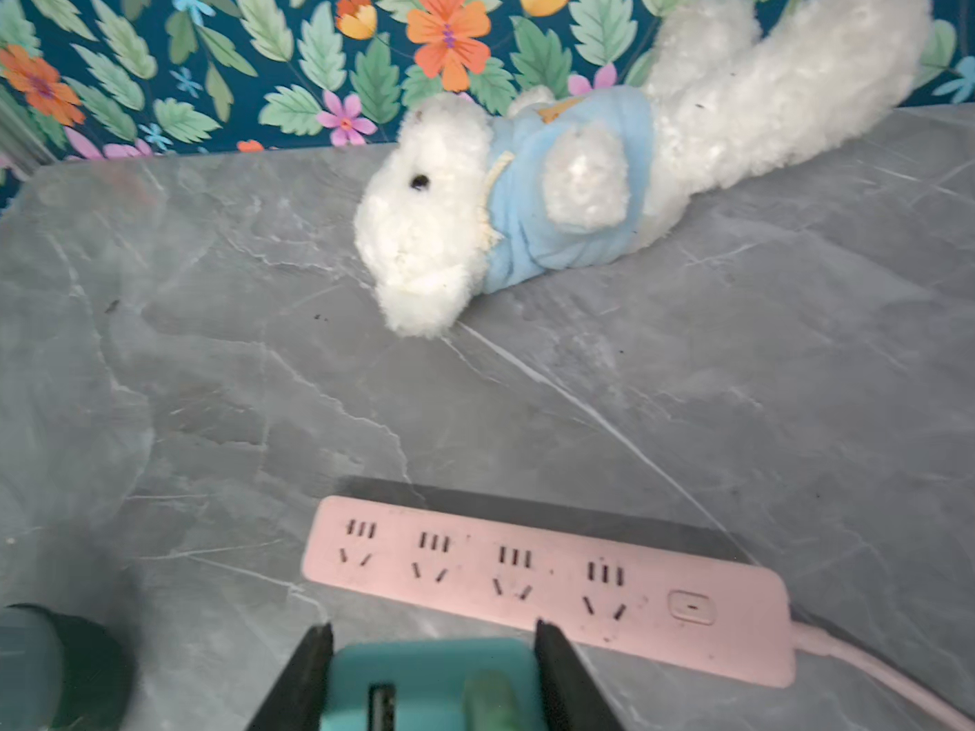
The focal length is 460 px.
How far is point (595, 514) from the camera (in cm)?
25.4
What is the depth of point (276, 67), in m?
0.438
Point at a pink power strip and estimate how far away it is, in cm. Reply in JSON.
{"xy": [673, 607], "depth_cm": 20.1}
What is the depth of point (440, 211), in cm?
26.2
